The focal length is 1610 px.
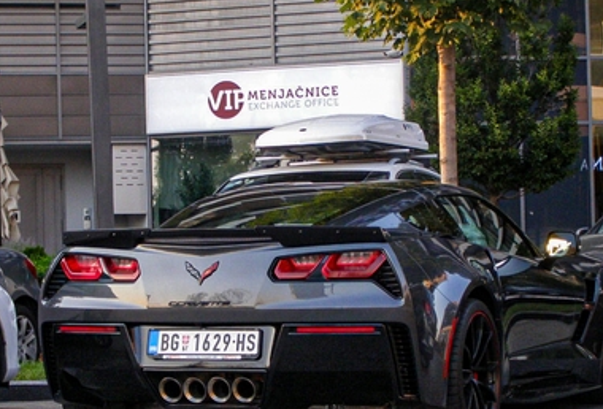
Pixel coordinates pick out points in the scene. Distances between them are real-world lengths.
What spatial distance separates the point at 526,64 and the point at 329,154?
258 inches

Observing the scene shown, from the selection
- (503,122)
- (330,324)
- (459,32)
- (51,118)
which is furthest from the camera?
(51,118)

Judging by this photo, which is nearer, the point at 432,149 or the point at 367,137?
the point at 367,137

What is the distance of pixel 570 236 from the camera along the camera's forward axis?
9.52 m

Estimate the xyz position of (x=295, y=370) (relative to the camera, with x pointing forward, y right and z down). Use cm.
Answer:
(710, -2, 73)

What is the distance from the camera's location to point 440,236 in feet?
25.5

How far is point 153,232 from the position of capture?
754cm

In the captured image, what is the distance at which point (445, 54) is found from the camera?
49.3 ft

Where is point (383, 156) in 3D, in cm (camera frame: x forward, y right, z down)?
(1580, 80, -47)

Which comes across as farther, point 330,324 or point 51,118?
point 51,118

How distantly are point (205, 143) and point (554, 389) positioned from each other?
60.3 feet

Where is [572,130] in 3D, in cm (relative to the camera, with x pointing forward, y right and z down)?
(2173, 364, -99)

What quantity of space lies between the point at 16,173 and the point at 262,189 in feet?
66.1

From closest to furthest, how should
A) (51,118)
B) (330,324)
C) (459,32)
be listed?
(330,324)
(459,32)
(51,118)

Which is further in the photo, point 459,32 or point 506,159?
point 506,159

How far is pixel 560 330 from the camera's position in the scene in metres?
9.01

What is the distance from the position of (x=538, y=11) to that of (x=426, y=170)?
22.3ft

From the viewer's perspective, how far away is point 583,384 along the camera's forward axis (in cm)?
931

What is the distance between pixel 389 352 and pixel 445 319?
0.37 meters

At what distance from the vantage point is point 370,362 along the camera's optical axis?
23.3ft

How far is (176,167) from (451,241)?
19.4 metres

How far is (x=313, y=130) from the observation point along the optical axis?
15407mm

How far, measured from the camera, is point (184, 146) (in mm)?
26955
